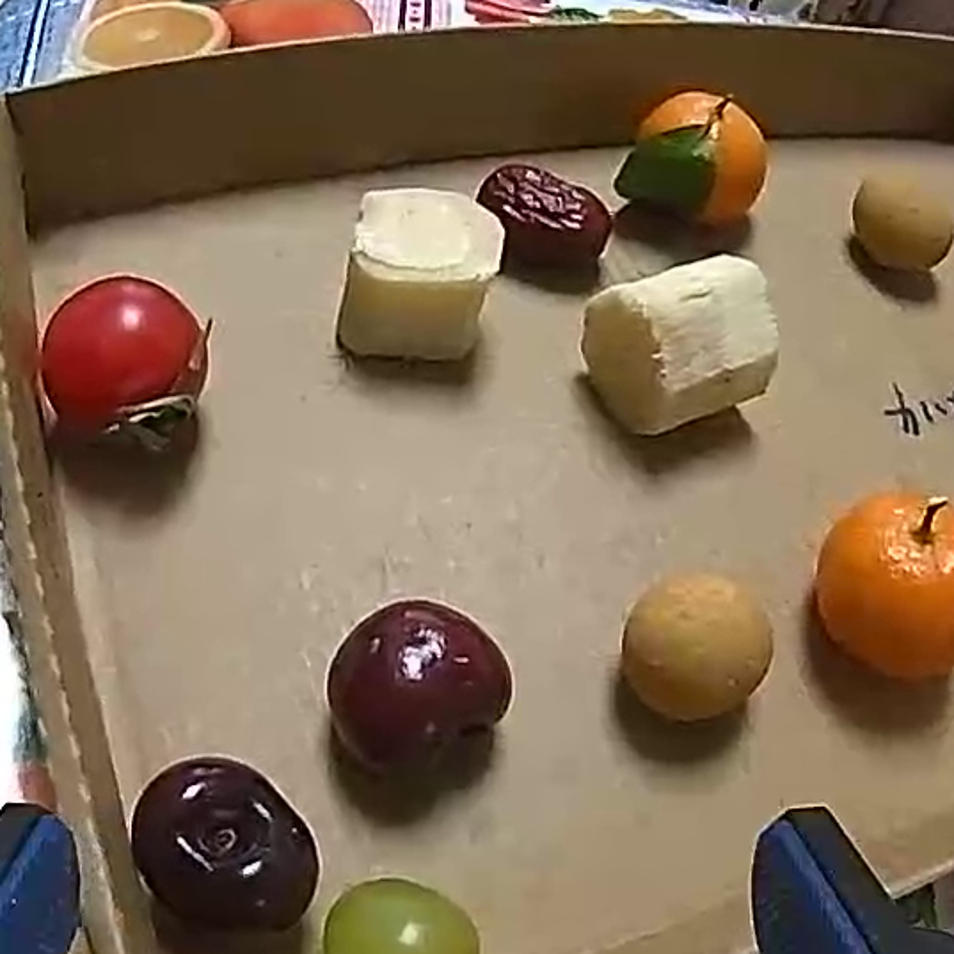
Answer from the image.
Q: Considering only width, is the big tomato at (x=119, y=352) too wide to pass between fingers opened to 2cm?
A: yes
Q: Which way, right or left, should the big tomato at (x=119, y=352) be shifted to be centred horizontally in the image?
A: right
